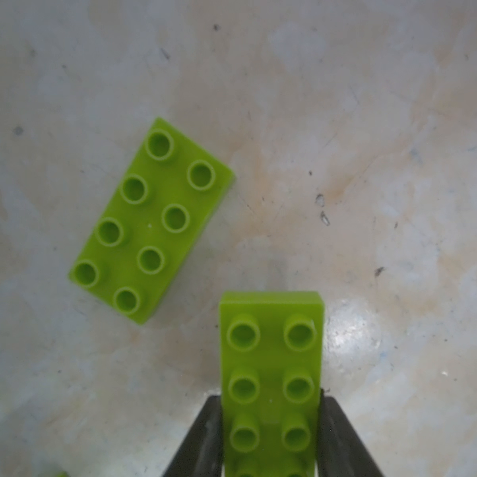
**Question:** From the camera, how far is the long lime green brick near (175, 181) (millimetres)?
**Answer:** The depth is 89 mm.

**Question:** Give the 3D distance separating the long lime green brick near (175, 181) and the small lime green lego brick near (271, 323). Use millimetres.
**Answer:** Roughly 54 mm in a straight line.

**Question:** Estimate depth: the small lime green lego brick near (271, 323). Use millimetres.
**Answer:** Roughly 73 mm.

**Question:** The long lime green brick near (175, 181) — real length (millimetres)?
**Answer:** Somewhere around 59 mm.

